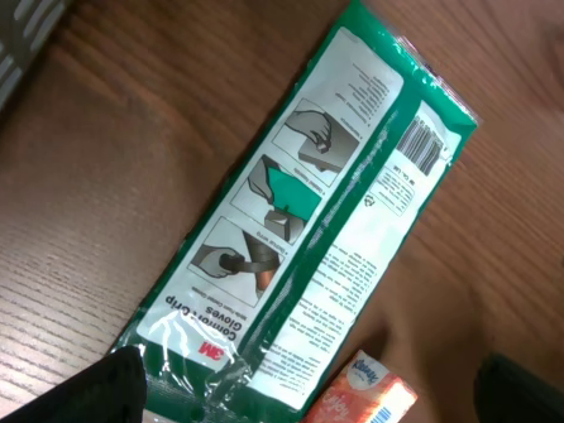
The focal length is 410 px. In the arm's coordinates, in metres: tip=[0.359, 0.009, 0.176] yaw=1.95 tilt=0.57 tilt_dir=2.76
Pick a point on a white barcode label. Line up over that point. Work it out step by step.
White barcode label: pixel (420, 145)
Where the gripper would land: (198, 267)
Error right in the image: about 0.162 m
Error up in the image: about 0.084 m
Image right, in the arm's axes = (cos(yaw), sin(yaw)) = (cos(1.95), sin(1.95)) = (-0.370, 0.929)
Image up, in the arm's axes = (-sin(yaw), cos(yaw)) = (-0.929, -0.370)
Move = error right * image right + error up * image up = 0.162 * (-0.370, 0.929) + 0.084 * (-0.929, -0.370) = (-0.138, 0.119) m
New position = tip + move = (0.359, 0.009) + (-0.138, 0.119) = (0.221, 0.128) m
Distance to move = sqrt((-0.138)^2 + 0.119^2) = 0.182 m
Lined up to begin with (within 0.02 m)? 0.182 >= 0.02, so no
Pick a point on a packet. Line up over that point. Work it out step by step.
Packet: pixel (240, 323)
Where the gripper would land: (198, 267)
Error right in the image: about 0.027 m
Error up in the image: about -0.038 m
Image right, in the arm's axes = (cos(yaw), sin(yaw)) = (cos(1.95), sin(1.95)) = (-0.370, 0.929)
Image up, in the arm's axes = (-sin(yaw), cos(yaw)) = (-0.929, -0.370)
Move = error right * image right + error up * image up = 0.027 * (-0.370, 0.929) + (-0.038) * (-0.929, -0.370) = (0.025, 0.039) m
New position = tip + move = (0.359, 0.009) + (0.025, 0.039) = (0.384, 0.048) m
Distance to move = sqrt(0.025^2 + 0.039^2) = 0.046 m
Lined up to begin with (within 0.02 m)? 0.046 >= 0.02, so no
